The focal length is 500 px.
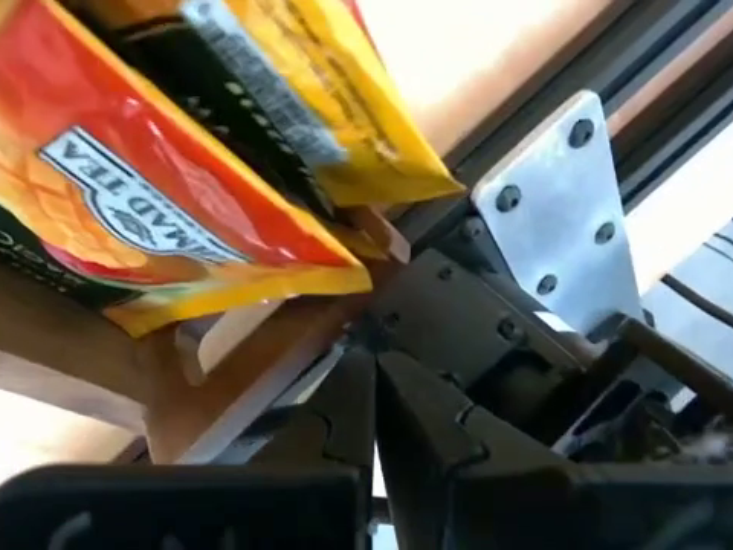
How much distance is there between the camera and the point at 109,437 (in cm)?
17.1

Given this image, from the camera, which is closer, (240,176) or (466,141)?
(240,176)

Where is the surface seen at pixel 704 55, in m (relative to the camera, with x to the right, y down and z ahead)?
(0.110, -0.072, 0.170)

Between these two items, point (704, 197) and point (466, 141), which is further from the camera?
point (704, 197)

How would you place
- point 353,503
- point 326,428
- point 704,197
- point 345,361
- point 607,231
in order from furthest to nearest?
point 704,197 → point 607,231 → point 345,361 → point 326,428 → point 353,503

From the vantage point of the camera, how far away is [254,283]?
109mm

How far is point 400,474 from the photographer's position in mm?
82

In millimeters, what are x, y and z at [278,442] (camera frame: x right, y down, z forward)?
(-11, 21, 62)

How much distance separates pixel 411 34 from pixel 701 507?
0.416ft

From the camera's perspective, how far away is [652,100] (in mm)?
172

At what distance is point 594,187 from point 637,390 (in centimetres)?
6.0

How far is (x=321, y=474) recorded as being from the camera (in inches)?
1.36

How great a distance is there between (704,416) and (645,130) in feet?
0.37

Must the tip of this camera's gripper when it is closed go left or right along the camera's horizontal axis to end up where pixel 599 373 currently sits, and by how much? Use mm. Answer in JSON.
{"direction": "right", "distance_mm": 58}

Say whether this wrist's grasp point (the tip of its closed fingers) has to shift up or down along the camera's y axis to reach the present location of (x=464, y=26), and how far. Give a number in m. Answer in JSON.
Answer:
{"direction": "up", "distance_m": 0.088}

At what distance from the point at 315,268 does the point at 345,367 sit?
24 millimetres

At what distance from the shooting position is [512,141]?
0.15 m

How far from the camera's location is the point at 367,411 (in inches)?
2.87

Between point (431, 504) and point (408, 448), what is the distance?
0.035ft

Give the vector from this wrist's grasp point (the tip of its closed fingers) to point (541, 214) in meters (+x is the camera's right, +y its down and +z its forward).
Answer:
(0.050, -0.037, 0.039)

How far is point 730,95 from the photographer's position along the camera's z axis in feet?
0.58

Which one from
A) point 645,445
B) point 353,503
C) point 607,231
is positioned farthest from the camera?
point 607,231

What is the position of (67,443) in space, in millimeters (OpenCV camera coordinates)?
(-104, 59, 162)

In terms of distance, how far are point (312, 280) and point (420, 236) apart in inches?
1.75

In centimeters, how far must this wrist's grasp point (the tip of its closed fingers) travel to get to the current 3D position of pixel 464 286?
3.4

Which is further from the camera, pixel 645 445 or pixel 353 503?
pixel 645 445

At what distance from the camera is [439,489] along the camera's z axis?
0.212 ft
